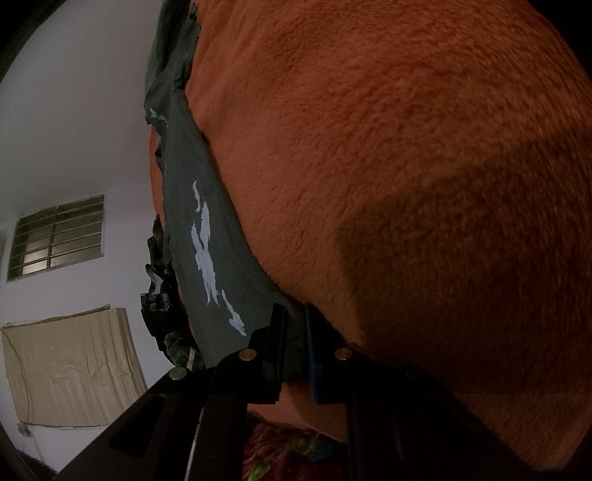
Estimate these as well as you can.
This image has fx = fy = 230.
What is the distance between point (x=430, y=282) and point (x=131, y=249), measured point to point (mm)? Around 1497 millimeters.
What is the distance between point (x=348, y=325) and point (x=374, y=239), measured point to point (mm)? Around 42 millimeters.
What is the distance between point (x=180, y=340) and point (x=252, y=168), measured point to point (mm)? Around 789 millimeters.
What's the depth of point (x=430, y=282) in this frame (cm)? Around 6.2 centimeters.
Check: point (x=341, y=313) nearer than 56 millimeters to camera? No.
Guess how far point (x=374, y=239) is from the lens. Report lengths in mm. Around 77 millimeters.
